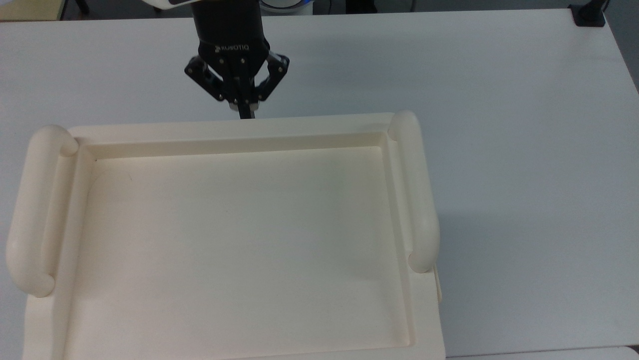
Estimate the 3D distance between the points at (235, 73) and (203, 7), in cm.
9.3
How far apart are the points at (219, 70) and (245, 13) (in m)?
0.08
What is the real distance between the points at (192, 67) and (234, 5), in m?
0.11
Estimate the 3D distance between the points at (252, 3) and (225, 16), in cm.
3.3
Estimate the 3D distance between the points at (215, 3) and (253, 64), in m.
0.08
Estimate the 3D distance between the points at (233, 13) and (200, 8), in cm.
3.5
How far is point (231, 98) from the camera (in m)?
0.56
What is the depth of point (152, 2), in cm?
42.2
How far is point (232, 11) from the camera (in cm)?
46.2
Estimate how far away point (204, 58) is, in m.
0.53
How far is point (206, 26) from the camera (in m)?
0.48
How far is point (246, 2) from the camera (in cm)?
46.7
